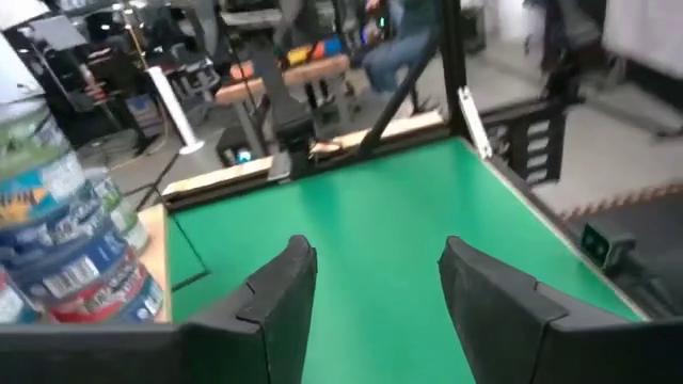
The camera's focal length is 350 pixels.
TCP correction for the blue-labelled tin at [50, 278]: Left 21.6 centimeters, down 8.1 centimeters.
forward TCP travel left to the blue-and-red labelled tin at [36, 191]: 11.4 centimeters.
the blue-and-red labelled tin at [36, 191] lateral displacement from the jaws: Left 21.2 centimeters.
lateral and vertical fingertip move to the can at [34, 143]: Left 21.2 centimeters, up 1.1 centimeters.
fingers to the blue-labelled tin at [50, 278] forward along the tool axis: 10.7 centimeters.
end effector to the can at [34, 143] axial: 12.3 centimeters.
